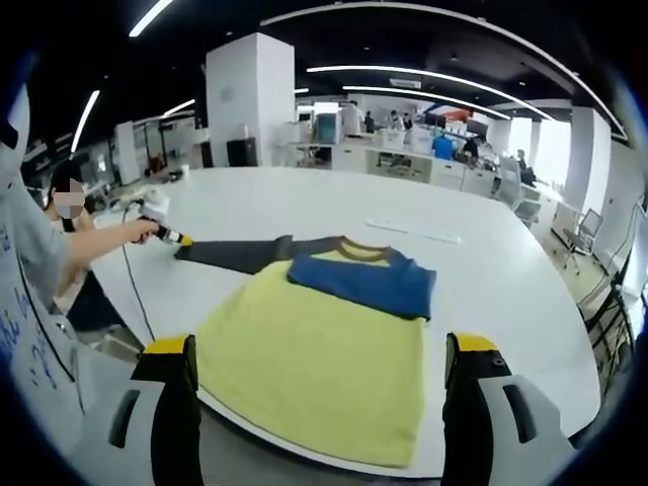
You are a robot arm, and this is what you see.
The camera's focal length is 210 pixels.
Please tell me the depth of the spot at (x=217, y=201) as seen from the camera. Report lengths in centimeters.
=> 82.3 centimeters
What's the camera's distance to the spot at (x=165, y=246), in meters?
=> 0.539 meters
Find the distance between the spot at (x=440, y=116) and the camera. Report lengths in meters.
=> 4.378 meters
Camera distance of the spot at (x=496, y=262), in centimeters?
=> 44.7 centimeters
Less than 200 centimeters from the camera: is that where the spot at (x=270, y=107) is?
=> no
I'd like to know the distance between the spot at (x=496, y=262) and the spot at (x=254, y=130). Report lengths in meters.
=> 2.997 meters
